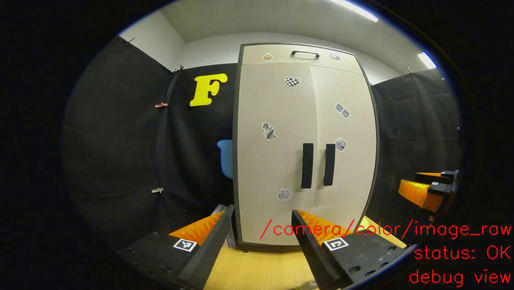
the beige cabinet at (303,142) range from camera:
38 centimeters.
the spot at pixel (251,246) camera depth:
51 centimeters.
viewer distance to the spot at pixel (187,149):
89 centimeters.
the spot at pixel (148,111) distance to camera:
71 centimeters.
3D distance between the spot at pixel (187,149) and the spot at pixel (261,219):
75 centimeters.
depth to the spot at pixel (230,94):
92 centimeters.
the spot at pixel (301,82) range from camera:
38 centimeters.
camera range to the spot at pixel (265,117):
40 centimeters.
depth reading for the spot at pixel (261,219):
41 centimeters.
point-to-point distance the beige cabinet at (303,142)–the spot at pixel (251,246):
65 centimeters.
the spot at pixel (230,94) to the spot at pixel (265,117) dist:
66 centimeters.
